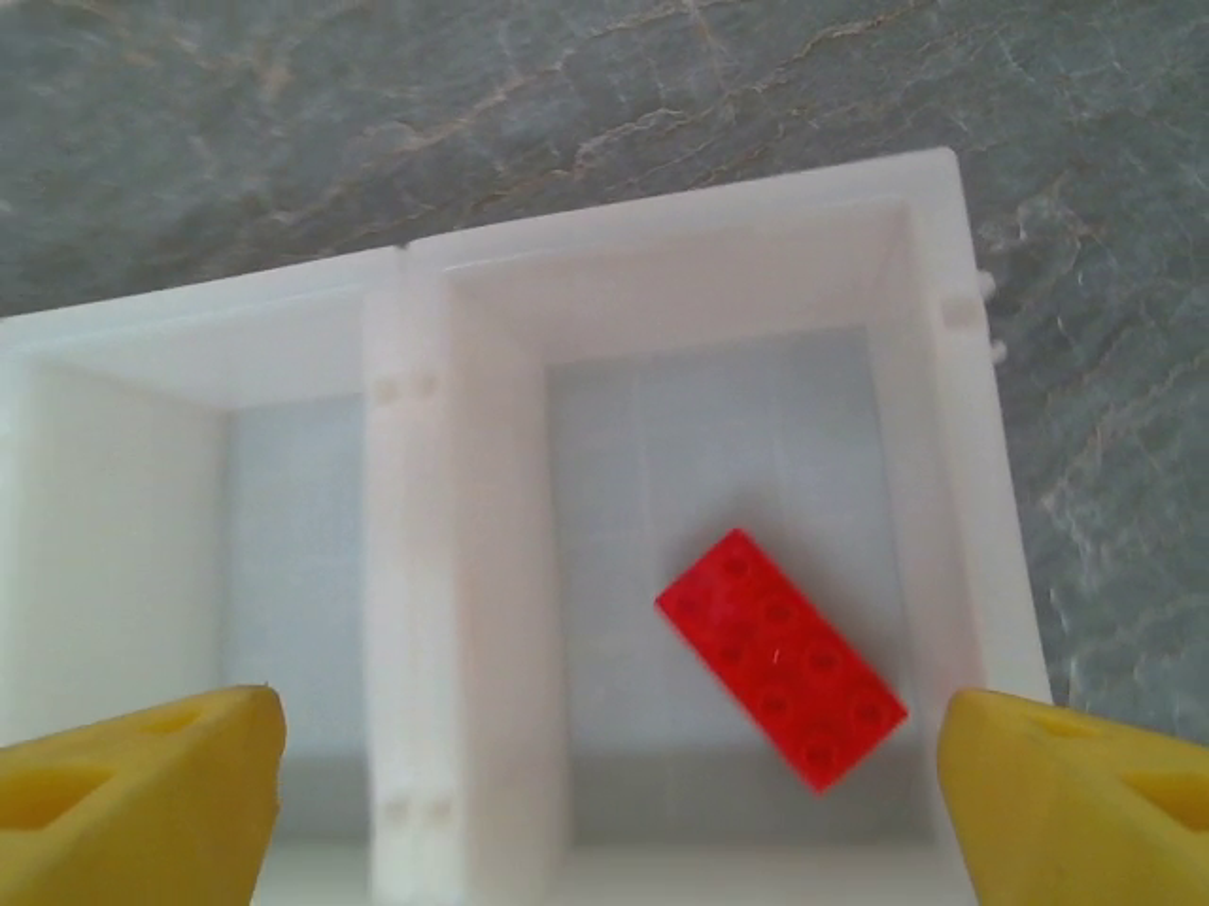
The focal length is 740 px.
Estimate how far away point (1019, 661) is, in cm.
12.9
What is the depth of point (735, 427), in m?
0.221
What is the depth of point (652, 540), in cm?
22.1
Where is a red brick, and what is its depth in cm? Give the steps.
Location: (781, 657)
Opposite edges: (691, 564), (867, 756)
Span in pixels = √((867 - 691)² + (756 - 564)²) = 260 px
True span ≈ 6.4 cm
Distance from the camera = focal length × true span / span in pixels = 740 × 6.4 / 260 = 18.2 cm
